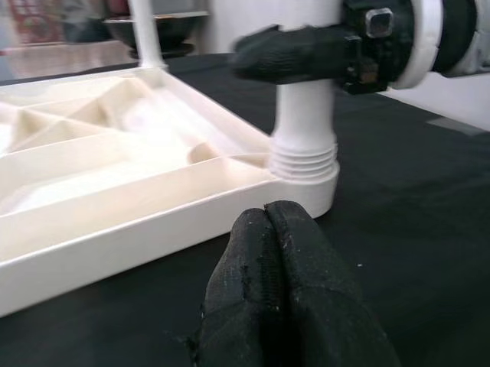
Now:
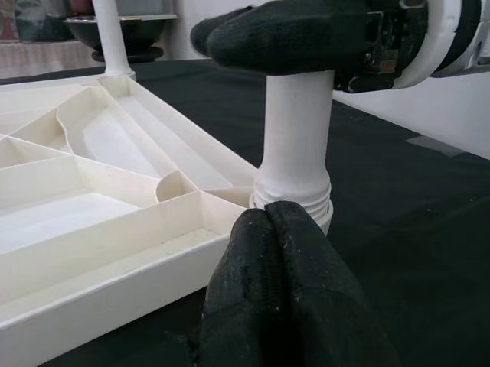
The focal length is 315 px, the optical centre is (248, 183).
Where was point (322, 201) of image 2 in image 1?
[327, 160]
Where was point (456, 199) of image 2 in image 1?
[470, 172]
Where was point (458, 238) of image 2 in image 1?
[465, 204]
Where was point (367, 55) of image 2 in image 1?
moved
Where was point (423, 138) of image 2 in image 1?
[445, 119]
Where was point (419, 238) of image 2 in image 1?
[427, 204]
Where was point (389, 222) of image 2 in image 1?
[399, 190]
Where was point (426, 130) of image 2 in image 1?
[449, 112]
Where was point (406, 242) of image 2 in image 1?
[414, 207]
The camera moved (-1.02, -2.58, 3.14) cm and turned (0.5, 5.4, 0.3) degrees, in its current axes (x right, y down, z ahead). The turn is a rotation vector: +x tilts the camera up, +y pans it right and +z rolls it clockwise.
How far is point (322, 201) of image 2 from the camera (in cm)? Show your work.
Match in image 1: (327, 160)
Lens distortion: small
With the camera's turn undone = (327, 160) rotated by (-0.5, -5.4, -0.3) degrees = (296, 163)
Disparity in y = 163 − 201 = -38 px
Pixels from centre = 163 − 183 = -20 px
Depth = (focal length × move down − pixels from centre × move ahead) / disparity = (315 × (-2.58) − (-20) × 3.14) / (-38) = (-812.7 − (-62.8)) / (-38) = -749.9 / (-38) = 19.7 cm
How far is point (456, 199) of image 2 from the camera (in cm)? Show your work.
Match in image 1: (470, 172)
Lens distortion: small
With the camera's turn undone = (470, 172) rotated by (-0.5, -5.4, -0.3) degrees = (428, 174)
Disparity in x = 428 − 456 = -28 px
Pixels from centre = 428 − 248 = 180 px
Depth = (focal length × move right − pixels from centre × move ahead) / disparity = (315 × (-1.02) − 180 × 3.14) / (-28) = (-321.3 − 565.2) / (-28) = -886.5 / (-28) = 31.7 cm
